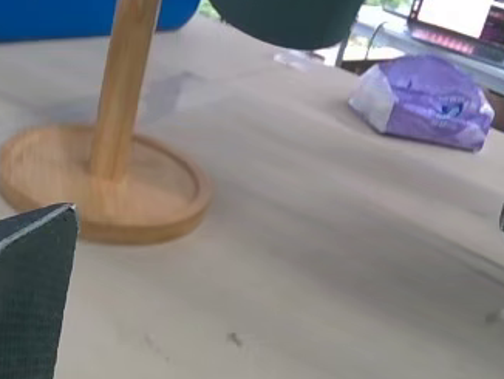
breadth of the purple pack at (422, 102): 8.3 cm
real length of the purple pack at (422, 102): 13.6 cm
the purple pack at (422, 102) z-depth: 57.4 cm
